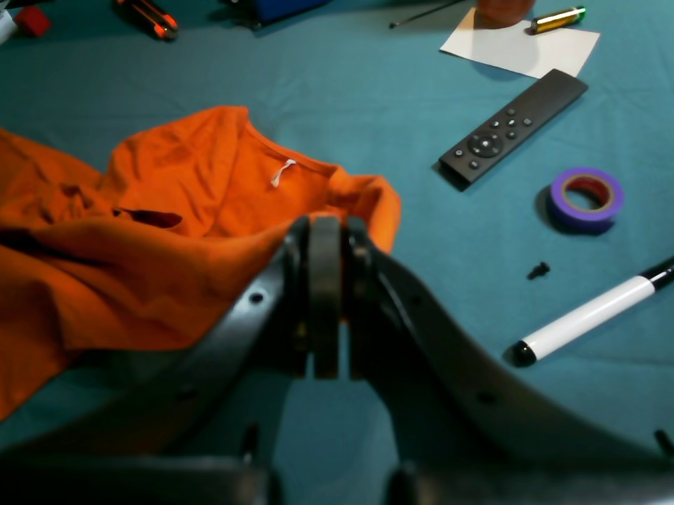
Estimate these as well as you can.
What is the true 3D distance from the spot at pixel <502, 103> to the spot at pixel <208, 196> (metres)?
approx. 0.304 metres
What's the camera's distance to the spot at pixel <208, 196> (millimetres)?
approx. 365 millimetres
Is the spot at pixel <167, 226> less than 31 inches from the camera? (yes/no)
yes
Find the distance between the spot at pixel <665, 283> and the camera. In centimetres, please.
approx. 28.3 centimetres
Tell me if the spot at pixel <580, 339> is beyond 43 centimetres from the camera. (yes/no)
no
